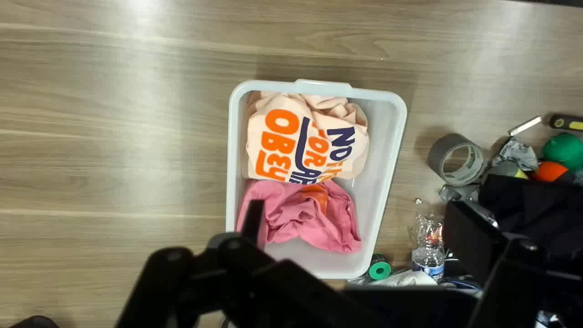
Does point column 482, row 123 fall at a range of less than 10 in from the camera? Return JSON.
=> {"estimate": false}
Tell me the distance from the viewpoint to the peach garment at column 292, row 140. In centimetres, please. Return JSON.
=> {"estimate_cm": 54}
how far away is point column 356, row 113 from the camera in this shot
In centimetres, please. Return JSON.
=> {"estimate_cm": 56}
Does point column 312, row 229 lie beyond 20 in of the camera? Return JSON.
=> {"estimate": true}
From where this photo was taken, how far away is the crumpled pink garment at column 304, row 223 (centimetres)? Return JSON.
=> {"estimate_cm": 63}
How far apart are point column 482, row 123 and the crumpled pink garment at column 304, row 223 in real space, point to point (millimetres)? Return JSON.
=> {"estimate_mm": 380}
